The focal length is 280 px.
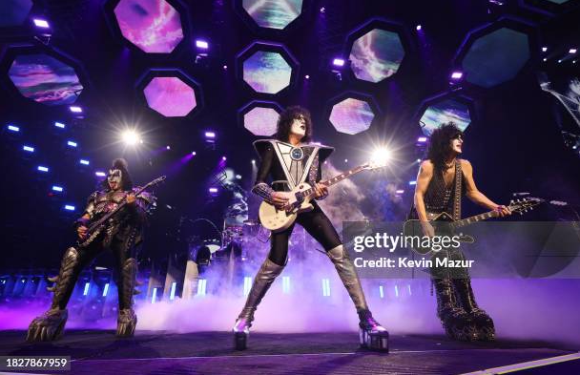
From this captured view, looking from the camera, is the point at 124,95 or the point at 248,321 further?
the point at 124,95

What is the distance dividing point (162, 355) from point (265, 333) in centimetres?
188

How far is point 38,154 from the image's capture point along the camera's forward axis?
11.7 m

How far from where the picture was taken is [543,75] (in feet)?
24.3

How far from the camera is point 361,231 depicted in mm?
9212

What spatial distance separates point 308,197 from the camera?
2.81 meters

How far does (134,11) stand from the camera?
7.03m

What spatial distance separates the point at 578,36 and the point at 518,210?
20.9 feet

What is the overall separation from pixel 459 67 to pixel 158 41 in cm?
854

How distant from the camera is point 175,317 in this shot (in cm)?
555

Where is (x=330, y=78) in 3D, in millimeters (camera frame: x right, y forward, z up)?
(1295, 8799, 3464)

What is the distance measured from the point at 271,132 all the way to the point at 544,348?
33.2ft

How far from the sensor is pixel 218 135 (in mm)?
11201

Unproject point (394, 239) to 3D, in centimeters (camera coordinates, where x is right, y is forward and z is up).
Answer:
(298, 787, -150)

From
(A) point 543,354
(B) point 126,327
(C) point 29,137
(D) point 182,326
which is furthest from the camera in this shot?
(C) point 29,137

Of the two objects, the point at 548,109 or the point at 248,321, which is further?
the point at 548,109

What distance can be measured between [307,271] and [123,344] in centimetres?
694

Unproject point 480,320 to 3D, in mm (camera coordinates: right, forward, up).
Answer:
(1902, 2761, -1325)

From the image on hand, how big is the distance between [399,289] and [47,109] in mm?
13381

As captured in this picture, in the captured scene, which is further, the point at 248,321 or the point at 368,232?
the point at 368,232

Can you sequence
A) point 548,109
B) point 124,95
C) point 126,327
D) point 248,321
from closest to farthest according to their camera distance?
point 248,321 < point 126,327 < point 548,109 < point 124,95

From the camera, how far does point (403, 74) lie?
8727 mm

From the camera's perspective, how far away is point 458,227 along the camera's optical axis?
3.23 metres
